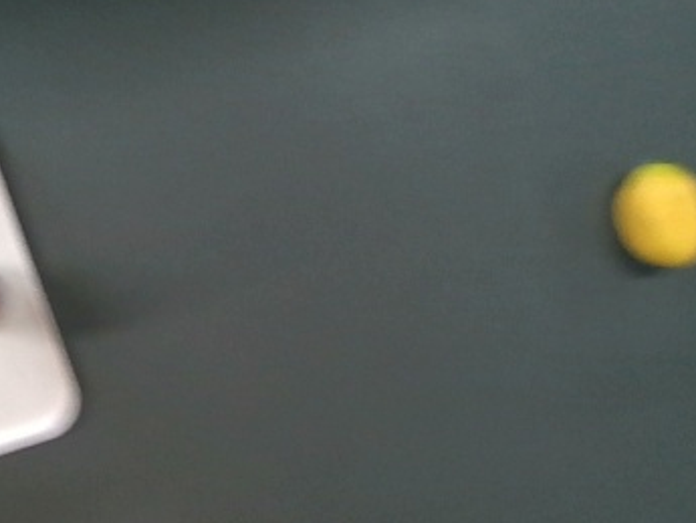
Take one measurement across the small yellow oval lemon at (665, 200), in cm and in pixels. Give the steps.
Real size ≈ 7.6 cm
Edge pixels: (665, 164), (665, 267)
Size in the image = 267 - 164 = 103 px
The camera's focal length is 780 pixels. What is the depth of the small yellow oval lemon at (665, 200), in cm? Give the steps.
Distance = focal length · real size / size in the image = 780 · 7.6 / 103 = 57.6 cm
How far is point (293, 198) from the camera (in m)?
0.581
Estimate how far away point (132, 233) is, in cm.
58.1
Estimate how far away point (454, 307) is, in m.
0.596
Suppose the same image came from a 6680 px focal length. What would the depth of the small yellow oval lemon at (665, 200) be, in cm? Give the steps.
Distance = focal length · real size / size in the image = 6680 · 7.6 / 103 = 492.9 cm
